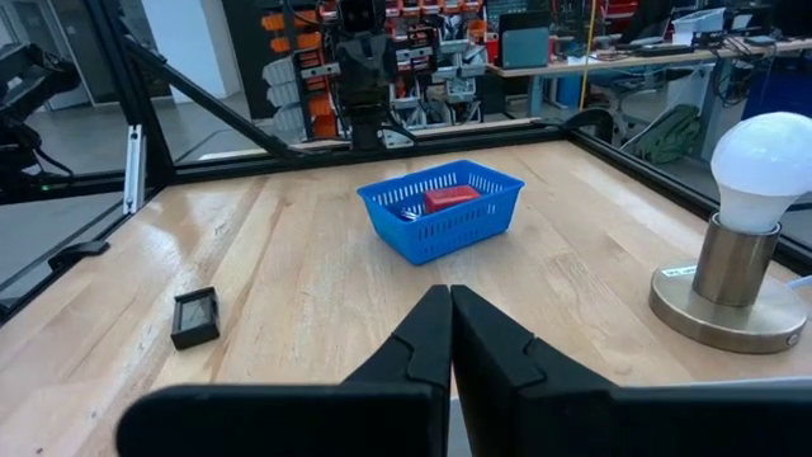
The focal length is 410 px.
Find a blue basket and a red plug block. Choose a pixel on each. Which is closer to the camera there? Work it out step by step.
Blue basket: at (424, 239), depth ≈ 40.0 cm
Red plug block: at (449, 194), depth ≈ 45.3 cm
Depths: 40.0 < 45.3
Closer to the camera: blue basket
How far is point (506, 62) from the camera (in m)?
2.014
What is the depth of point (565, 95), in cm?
334.1
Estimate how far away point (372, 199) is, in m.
0.466
